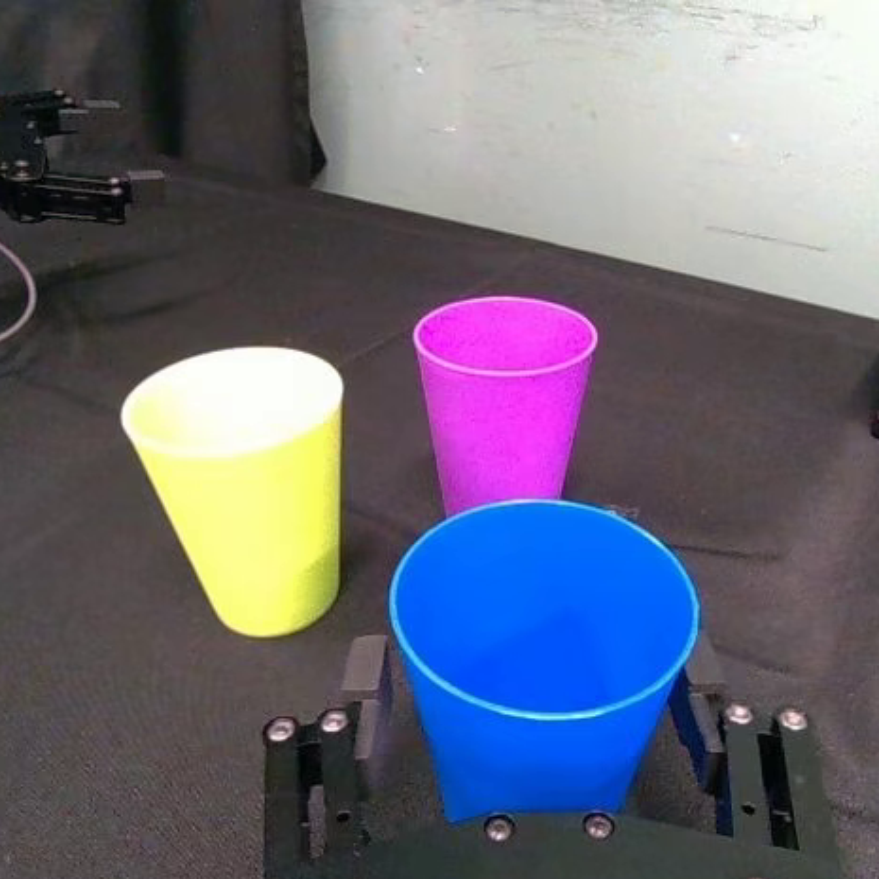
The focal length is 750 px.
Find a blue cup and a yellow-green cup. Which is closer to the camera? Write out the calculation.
Blue cup: pixel (543, 615), depth ≈ 19.1 cm
Yellow-green cup: pixel (233, 430), depth ≈ 24.9 cm
Compare the depths: 19.1 < 24.9
Answer: blue cup
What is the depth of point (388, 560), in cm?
28.4
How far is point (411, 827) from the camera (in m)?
0.199
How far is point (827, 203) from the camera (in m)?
0.689
